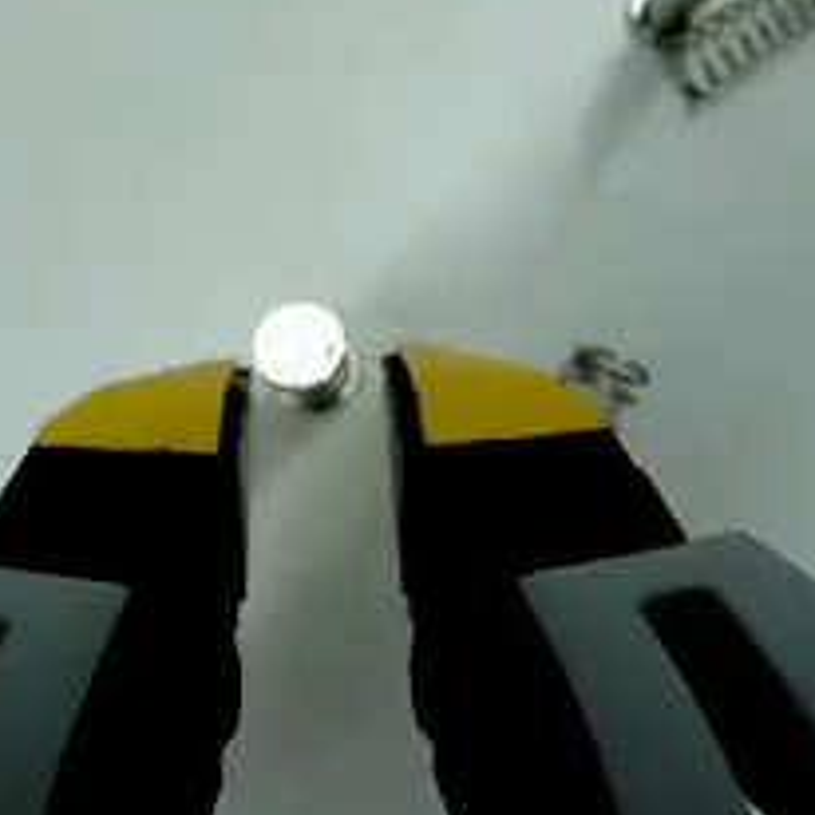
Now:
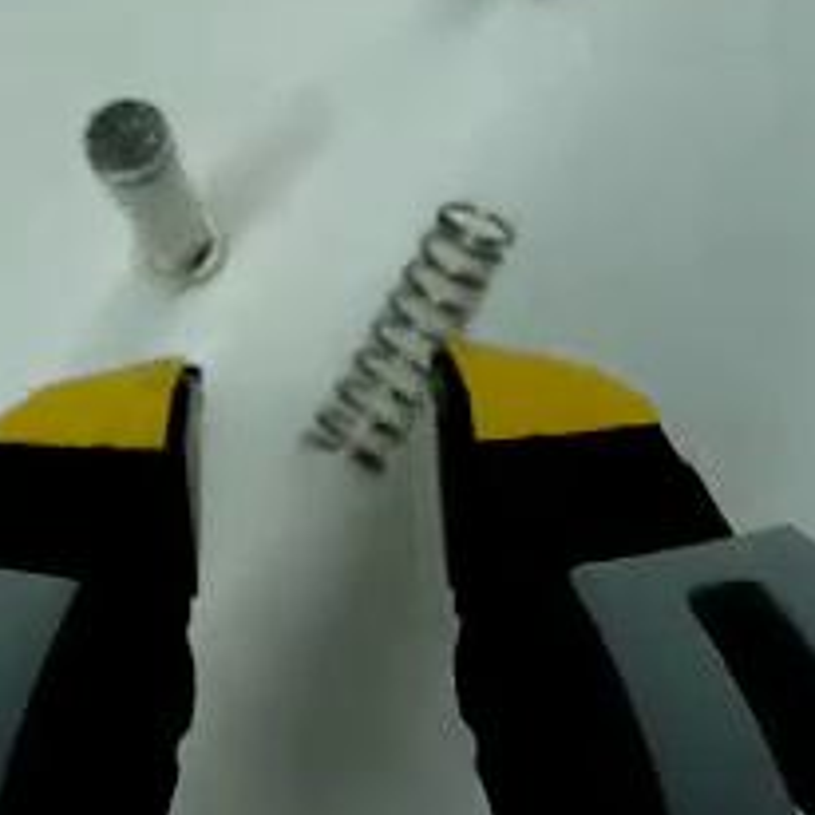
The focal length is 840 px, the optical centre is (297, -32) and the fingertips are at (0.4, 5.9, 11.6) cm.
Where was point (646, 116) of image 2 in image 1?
[785, 244]
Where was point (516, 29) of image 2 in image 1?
[668, 150]
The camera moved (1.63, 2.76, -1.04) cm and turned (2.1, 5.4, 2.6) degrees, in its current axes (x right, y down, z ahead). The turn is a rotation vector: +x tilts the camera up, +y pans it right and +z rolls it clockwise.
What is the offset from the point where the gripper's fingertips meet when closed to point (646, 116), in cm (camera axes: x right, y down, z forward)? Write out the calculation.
In image 1: (785, 244)
Lens distortion: too large to triangulate
Depth ≈ 16.8 cm
Right of the camera ≈ 7.5 cm
Down from the camera ≈ 3.2 cm
Offset = (right, down, depth) − fingertips = (7.5, 3.2, 16.8) − (0.4, 5.9, 11.6) = (7.1, -2.7, 5.2) cm
Between the fingers? no
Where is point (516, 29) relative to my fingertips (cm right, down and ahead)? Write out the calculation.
In image 1: (668, 150)
Lens distortion: too large to triangulate
Depth ≈ 17.9 cm
Right of the camera = (x − centre x) × depth ÷ focal length = (516 − 297) × 17.9 ÷ 840 = 4.7 cm
Down from the camera = (y − centre y) × depth ÷ focal length = (29 − (-32)) × 17.9 ÷ 840 = 1.3 cm
Offset = (right, down, depth) − fingertips = (4.7, 1.3, 17.9) − (0.4, 5.9, 11.6) = (4.3, -4.6, 6.3) cm
Between the fingers? no
